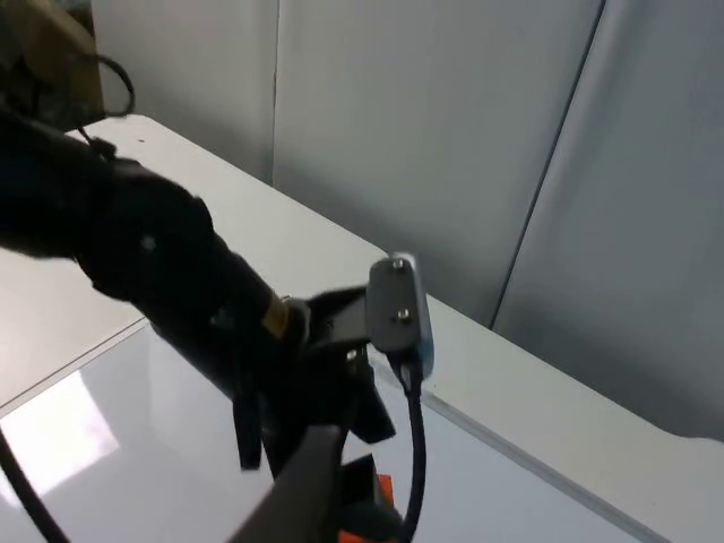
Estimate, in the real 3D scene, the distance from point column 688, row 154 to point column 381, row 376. 35.0cm
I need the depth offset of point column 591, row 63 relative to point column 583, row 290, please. -11.8cm
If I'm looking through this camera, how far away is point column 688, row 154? 62.2cm
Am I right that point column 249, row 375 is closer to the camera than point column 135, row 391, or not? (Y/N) Y
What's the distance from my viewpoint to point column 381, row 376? 69.6cm
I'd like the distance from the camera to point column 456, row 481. 61.0cm
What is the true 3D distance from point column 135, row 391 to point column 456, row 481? 30.3cm
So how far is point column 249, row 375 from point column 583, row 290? 52.0cm
